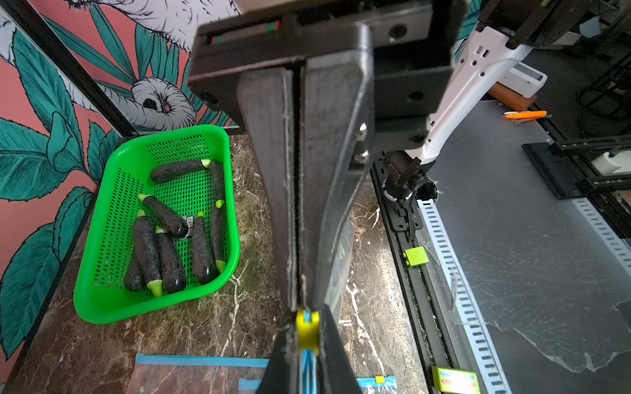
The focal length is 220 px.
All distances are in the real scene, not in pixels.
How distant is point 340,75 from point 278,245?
0.187ft

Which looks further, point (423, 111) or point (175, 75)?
point (175, 75)

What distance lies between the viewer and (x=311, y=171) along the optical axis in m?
0.075

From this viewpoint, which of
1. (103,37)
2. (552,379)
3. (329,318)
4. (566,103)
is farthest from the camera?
(566,103)

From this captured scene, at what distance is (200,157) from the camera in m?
0.591

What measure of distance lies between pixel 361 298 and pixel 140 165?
23.25 inches

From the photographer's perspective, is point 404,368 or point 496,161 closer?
point 404,368

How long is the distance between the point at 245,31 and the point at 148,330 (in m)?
0.529

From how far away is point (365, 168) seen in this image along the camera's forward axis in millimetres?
104

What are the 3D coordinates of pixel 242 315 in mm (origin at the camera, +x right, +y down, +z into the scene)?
(-129, 223, 424)

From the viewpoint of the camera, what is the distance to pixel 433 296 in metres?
0.432

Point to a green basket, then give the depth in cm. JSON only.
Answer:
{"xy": [102, 299], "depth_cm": 37.6}

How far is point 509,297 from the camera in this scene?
0.428 m

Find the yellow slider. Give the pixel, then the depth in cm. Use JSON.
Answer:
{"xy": [307, 337], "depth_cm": 7.9}

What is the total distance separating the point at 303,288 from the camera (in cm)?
7.9

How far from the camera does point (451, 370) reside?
353 mm

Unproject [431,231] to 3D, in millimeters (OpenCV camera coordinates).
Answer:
(275, 87, 499)

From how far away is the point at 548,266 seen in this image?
45.6cm

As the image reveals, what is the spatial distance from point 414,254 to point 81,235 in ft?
2.462
